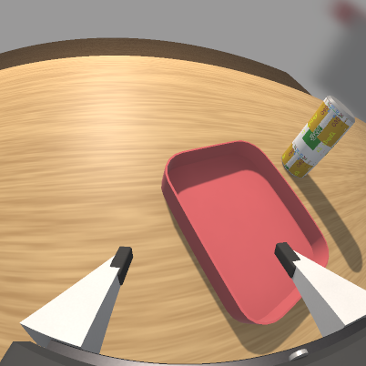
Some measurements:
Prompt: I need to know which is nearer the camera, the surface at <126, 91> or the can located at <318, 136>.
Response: The can located at <318, 136>.

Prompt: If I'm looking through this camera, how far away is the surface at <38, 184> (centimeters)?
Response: It's roughly 17.4 centimeters from the lens.

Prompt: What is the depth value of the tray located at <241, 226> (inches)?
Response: I'd estimate 7.9 inches.

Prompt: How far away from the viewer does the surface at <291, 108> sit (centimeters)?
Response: Maybe 45.2 centimeters.

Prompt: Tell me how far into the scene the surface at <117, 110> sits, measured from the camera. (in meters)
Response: Roughly 0.270 meters from the viewpoint.

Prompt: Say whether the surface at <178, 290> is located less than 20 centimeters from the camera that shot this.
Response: yes

